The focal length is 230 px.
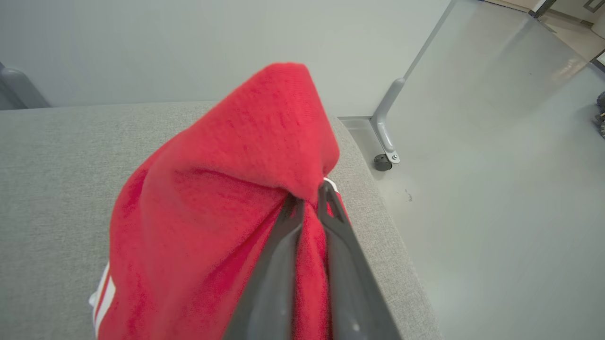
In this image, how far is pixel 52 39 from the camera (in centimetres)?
41.7

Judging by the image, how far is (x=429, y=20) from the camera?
0.586 m

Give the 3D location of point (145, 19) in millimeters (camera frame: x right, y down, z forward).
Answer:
(-301, -293, 435)

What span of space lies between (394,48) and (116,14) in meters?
0.638

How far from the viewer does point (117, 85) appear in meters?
0.531

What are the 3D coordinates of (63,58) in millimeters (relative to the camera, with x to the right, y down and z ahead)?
(-488, -231, 451)

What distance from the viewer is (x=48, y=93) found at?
50.3cm

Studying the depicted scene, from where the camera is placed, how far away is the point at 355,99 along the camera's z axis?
76.5 cm

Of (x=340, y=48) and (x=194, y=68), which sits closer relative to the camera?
(x=194, y=68)

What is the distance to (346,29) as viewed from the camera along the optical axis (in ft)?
1.853

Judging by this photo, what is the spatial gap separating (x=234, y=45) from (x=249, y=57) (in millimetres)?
47

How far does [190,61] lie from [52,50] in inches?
10.24

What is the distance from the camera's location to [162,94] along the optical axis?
1.745 ft

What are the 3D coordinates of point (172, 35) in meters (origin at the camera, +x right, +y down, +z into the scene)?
(-0.267, -0.280, 0.473)

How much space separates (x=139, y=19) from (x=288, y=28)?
0.298 m

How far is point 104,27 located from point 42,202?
40.4cm

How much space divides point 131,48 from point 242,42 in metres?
0.230

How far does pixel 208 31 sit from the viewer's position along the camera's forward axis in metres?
0.487

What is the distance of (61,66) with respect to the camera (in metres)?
0.463

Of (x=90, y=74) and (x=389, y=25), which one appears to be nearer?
(x=90, y=74)
